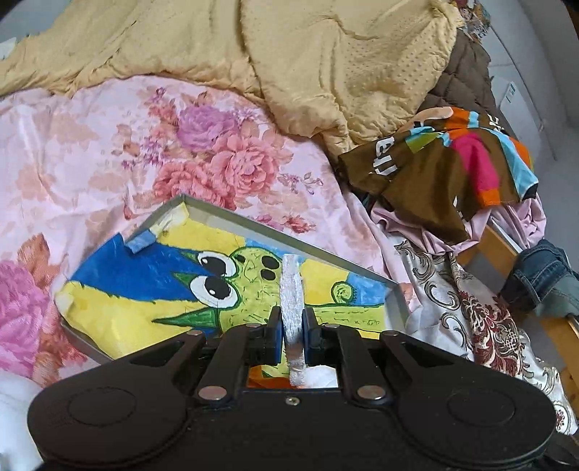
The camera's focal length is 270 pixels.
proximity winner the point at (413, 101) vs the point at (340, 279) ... The point at (340, 279).
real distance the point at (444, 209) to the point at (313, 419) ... 50.2 centimeters.
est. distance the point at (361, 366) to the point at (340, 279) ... 31.2 centimeters.
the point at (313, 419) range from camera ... 5.3 centimeters.
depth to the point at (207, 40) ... 47.4 centimeters.
